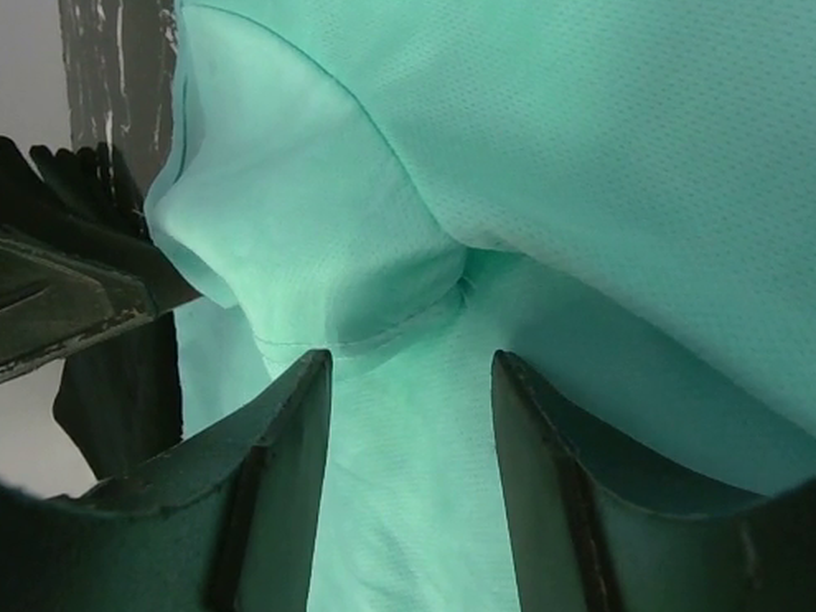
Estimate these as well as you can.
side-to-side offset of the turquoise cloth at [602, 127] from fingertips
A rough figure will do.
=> 3 cm to the right
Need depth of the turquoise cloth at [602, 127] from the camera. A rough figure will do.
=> 11 cm
